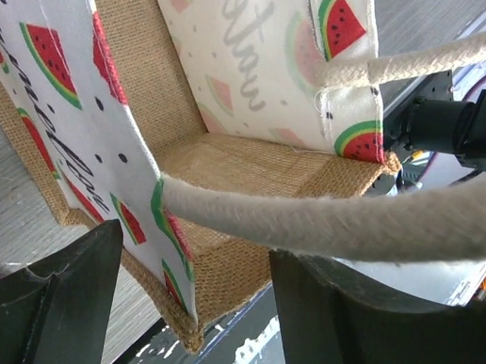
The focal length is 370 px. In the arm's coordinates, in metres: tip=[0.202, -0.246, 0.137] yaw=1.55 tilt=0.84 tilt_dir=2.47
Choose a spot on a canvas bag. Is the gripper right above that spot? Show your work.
Canvas bag: pixel (235, 157)
Where the gripper would land: (90, 173)
Gap right in the image ≈ 0.071 m
Gap up in the image ≈ 0.014 m
Image right, in the arm's axes = (cos(yaw), sin(yaw)) = (cos(1.55), sin(1.55)) = (0.021, 1.000)
Image up, in the arm's axes = (-sin(yaw), cos(yaw)) = (-1.000, 0.021)
Move = gap right × image right + gap up × image up = 0.071 × (0.021, 1.000) + 0.014 × (-1.000, 0.021) = (-0.013, 0.071) m
New position = tip + move = (0.202, -0.246) + (-0.013, 0.071) = (0.189, -0.175) m
Length of the move = √((-0.013)² + 0.071²) = 0.072 m
Lined up (within 0.02 m)? 0.072 ≥ 0.02, so no
